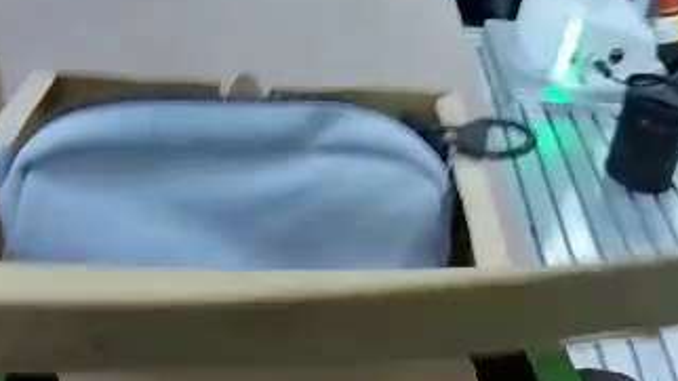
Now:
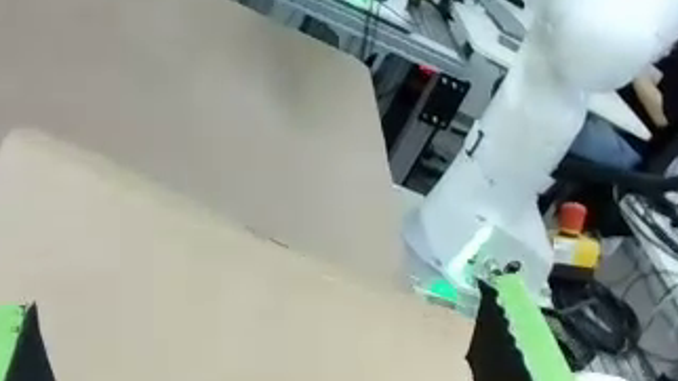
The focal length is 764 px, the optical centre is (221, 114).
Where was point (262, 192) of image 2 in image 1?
[323, 36]
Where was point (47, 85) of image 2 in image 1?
[121, 12]
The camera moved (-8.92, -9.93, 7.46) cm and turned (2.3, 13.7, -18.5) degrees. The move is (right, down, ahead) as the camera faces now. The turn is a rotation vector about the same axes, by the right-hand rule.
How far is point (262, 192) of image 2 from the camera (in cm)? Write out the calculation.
Same point in image 1: (323, 36)
Lens distortion: small
With the camera's turn undone = (323, 36) rotated by (-2.3, -13.7, 18.5) degrees = (157, 74)
Shift in y = 74 - 192 = -118 px
Pixels from centre = 74 - 114 = -40 px
Depth = (focal length × move down - pixels from centre × move ahead) / shift = (764 × (-9.93) - (-40) × 7.46) / (-118) = (-7586.52 - (-298.4)) / (-118) = -7288.12 / (-118) = 61.8 cm
